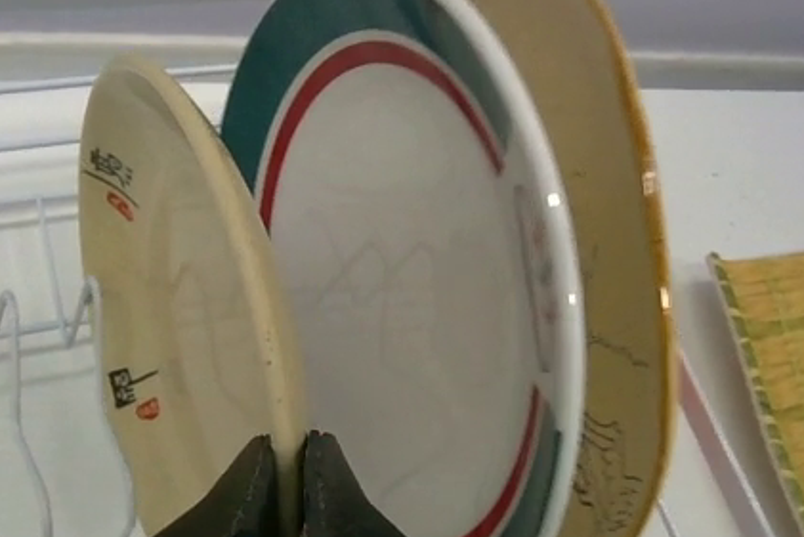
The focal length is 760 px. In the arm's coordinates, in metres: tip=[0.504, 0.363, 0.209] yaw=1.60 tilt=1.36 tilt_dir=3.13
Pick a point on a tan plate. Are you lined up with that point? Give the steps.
Tan plate: at (598, 83)
Going straight down, the gripper lands at: (294, 454)
Error right in the image ≈ 0.058 m
Error up in the image ≈ 0.070 m
Image right, in the arm's axes = (cos(yaw), sin(yaw)) = (cos(1.60), sin(1.60)) = (-0.029, 1.000)
Image up, in the arm's axes = (-sin(yaw), cos(yaw)) = (-1.000, -0.029)
Move = error right × image right + error up × image up = 0.058 × (-0.029, 1.000) + 0.070 × (-1.000, -0.029) = (-0.072, 0.056) m
Target = tip + move = (0.504, 0.363) + (-0.072, 0.056) = (0.432, 0.419) m
Length of the move = √((-0.072)² + 0.056²) = 0.091 m
Lined up (within 0.02 m)? 0.091 ≥ 0.02, so no
